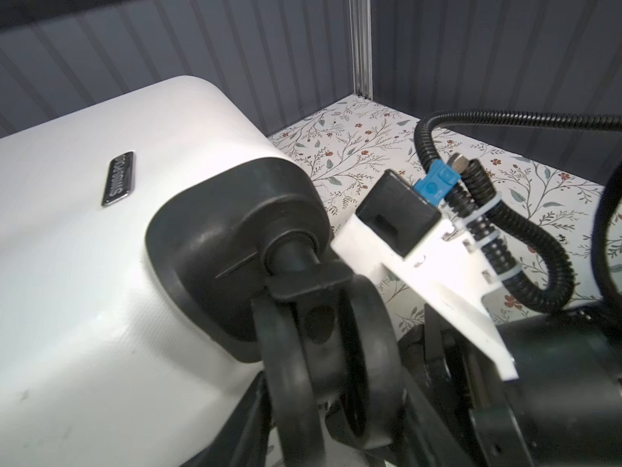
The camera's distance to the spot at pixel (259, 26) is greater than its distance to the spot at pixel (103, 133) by 34.0 centimeters.
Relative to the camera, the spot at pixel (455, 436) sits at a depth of 10.8 centimeters.
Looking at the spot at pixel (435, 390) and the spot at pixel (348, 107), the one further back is the spot at pixel (348, 107).
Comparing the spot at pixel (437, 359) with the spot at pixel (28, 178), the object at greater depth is the spot at pixel (28, 178).
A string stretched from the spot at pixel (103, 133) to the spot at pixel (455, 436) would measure 28.6 centimeters.
